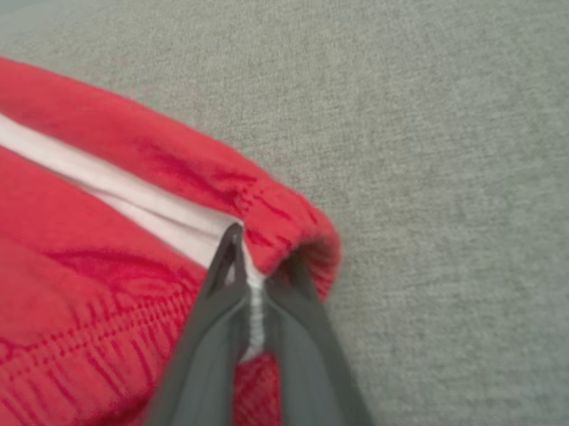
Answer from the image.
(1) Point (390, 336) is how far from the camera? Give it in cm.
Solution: 9.3
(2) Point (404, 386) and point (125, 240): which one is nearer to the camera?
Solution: point (404, 386)
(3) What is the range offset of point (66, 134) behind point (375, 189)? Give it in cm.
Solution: 2.0
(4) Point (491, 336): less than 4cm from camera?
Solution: no
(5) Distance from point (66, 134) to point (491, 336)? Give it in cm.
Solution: 13.3
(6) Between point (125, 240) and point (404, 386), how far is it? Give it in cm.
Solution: 7.6
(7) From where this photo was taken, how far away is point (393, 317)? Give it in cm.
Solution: 9.6
